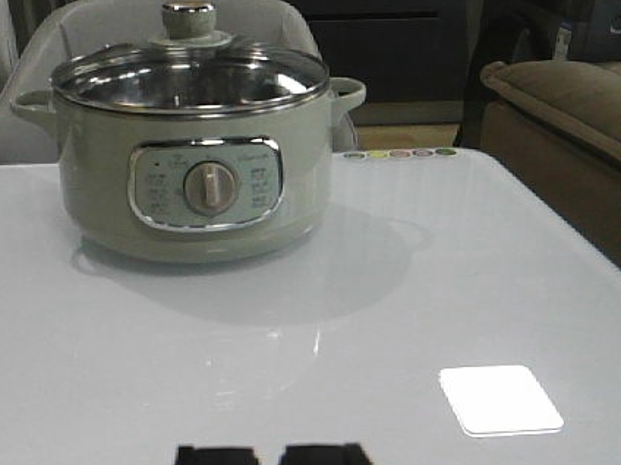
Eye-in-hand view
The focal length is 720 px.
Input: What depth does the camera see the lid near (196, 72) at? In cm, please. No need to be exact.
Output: 61
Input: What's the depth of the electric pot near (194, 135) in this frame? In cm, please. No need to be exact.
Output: 53
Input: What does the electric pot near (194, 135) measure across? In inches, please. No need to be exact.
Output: 10
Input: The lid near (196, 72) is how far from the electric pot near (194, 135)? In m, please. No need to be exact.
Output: 0.10
